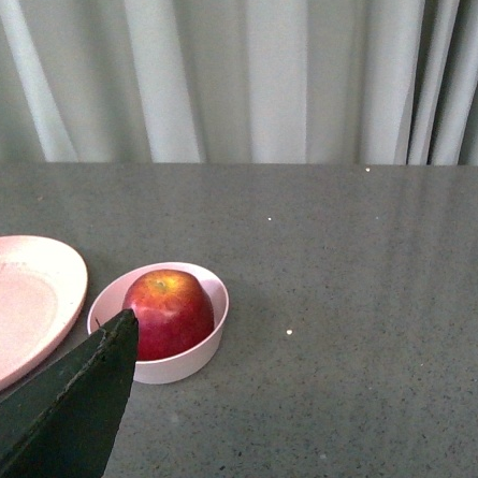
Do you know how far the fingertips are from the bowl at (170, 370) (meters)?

0.281 meters

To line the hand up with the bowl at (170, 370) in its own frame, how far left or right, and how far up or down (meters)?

Left 0.097 meters, then down 0.205 meters

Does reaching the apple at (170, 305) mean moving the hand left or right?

Left

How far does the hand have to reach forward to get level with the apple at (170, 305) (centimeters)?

18.8 centimeters

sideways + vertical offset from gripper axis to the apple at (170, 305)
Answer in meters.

Left 0.096 meters, then down 0.157 meters

